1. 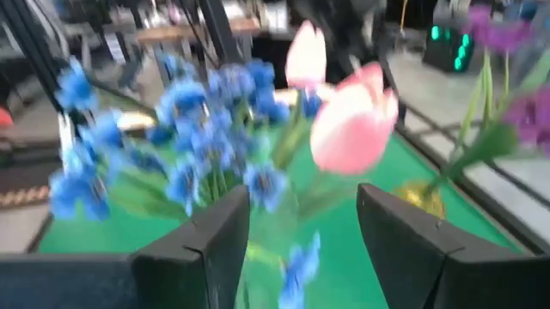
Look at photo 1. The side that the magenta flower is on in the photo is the right.
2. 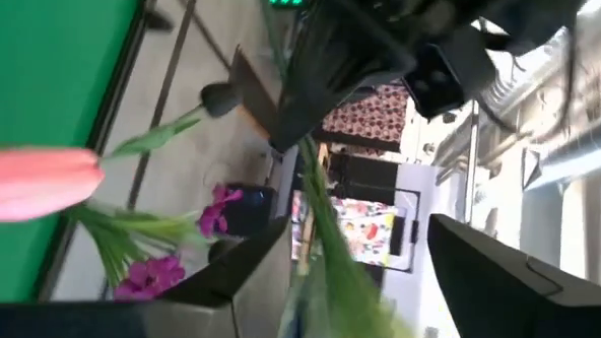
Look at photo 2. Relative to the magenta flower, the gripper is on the right.
